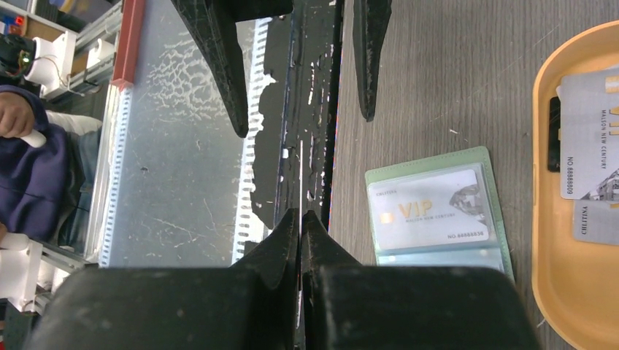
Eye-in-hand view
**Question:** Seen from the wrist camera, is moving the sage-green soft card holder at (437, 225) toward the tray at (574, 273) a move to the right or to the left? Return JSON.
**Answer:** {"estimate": "right"}

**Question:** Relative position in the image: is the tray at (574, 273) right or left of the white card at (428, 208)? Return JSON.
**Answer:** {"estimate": "right"}

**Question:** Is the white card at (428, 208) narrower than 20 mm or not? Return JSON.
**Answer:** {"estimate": false}

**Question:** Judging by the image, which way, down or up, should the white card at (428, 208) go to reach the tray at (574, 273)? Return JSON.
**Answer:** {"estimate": "down"}

